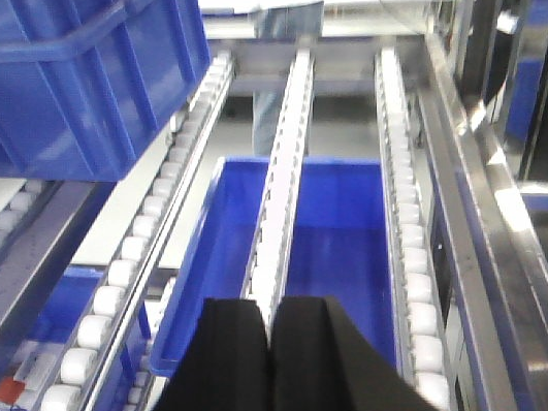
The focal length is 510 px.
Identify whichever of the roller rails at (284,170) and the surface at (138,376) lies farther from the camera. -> surface at (138,376)
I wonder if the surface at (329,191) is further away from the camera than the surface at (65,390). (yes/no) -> yes
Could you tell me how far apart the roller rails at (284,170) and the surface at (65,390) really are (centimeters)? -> 35.2
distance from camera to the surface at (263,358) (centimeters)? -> 9.7
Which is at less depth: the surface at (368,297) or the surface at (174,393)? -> surface at (174,393)
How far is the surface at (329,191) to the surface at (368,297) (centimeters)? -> 22.9
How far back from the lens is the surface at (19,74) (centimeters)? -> 52.1
